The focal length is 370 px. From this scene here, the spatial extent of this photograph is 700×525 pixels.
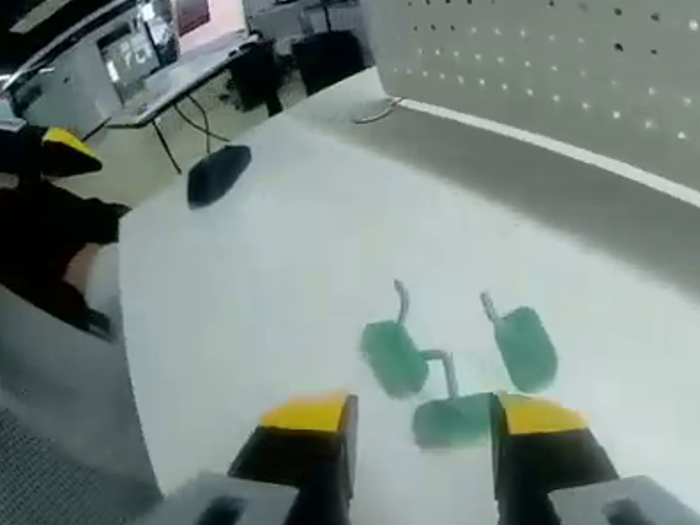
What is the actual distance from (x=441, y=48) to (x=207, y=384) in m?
0.339

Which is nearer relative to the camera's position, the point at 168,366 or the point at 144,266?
the point at 168,366

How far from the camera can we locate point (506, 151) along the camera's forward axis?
0.942 feet

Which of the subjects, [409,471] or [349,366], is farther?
[349,366]

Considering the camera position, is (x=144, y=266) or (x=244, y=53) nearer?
(x=144, y=266)

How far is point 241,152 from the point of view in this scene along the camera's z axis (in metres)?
0.433

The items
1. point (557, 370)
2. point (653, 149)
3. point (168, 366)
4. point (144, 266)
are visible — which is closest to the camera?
point (557, 370)

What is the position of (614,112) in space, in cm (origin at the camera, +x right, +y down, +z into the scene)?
(18.0, -10.2, 19.6)

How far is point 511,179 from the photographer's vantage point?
26.0 cm

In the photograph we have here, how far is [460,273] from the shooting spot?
8.58 inches

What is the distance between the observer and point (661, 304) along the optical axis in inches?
5.84

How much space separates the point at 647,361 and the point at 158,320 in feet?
1.105

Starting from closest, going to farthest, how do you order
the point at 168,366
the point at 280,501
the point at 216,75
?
the point at 280,501 < the point at 168,366 < the point at 216,75

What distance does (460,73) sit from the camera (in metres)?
0.302

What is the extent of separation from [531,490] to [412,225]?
0.702 feet

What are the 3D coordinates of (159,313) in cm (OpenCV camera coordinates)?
(-16.3, 4.7, 28.9)

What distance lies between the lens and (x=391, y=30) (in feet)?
1.115

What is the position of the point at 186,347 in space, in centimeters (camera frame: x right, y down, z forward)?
(-12.1, 6.4, 25.2)

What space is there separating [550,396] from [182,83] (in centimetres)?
62.9

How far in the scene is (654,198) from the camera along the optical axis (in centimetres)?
19.4

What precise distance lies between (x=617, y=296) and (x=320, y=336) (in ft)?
0.563

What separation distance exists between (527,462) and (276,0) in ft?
21.976

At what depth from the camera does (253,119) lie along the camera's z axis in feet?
10.500
